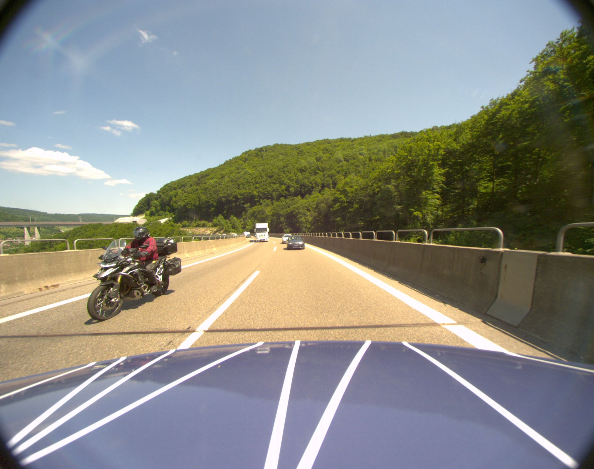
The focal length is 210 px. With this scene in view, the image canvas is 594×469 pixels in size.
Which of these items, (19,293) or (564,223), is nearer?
(19,293)

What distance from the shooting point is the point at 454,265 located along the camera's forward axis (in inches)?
177

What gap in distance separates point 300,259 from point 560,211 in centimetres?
6019

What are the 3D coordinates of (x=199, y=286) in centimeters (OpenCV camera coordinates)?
(-334, 167, 707)

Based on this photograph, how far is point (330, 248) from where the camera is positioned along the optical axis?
59.4 ft

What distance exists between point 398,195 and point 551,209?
3086 centimetres

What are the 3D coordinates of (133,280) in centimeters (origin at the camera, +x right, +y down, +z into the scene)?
(-332, 87, 421)

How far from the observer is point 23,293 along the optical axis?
5.86 meters

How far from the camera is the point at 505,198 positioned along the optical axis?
49705mm

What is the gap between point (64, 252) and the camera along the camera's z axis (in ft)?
23.5

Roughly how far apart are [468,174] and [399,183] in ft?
67.5

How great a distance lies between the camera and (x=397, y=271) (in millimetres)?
6897

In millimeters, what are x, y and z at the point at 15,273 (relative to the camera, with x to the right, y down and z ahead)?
(-7864, 1024, 5797)

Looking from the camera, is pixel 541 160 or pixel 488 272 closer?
pixel 488 272

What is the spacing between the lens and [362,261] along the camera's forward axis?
10118 millimetres

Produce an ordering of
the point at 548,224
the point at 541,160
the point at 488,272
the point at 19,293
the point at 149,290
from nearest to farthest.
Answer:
the point at 488,272 → the point at 149,290 → the point at 19,293 → the point at 548,224 → the point at 541,160

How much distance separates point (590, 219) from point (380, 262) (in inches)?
1638

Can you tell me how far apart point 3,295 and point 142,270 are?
172 inches

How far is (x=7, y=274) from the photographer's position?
563 cm

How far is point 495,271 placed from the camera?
359cm

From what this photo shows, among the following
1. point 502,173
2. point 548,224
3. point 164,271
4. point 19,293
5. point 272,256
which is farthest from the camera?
point 502,173

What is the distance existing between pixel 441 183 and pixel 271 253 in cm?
4998

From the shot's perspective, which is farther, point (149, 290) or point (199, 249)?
point (199, 249)
